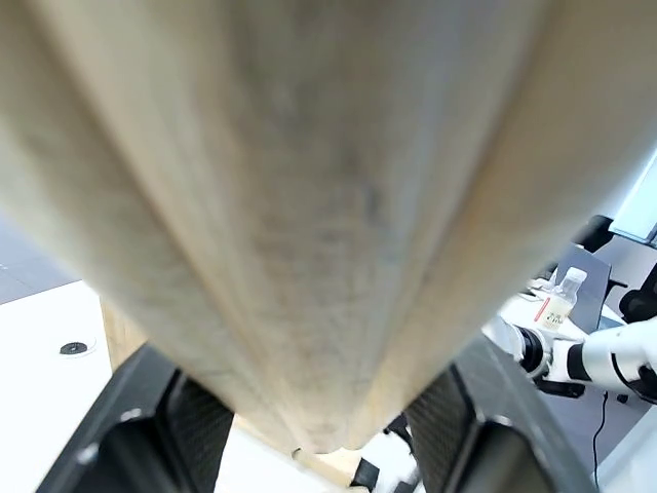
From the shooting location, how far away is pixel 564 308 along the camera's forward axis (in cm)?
79.8
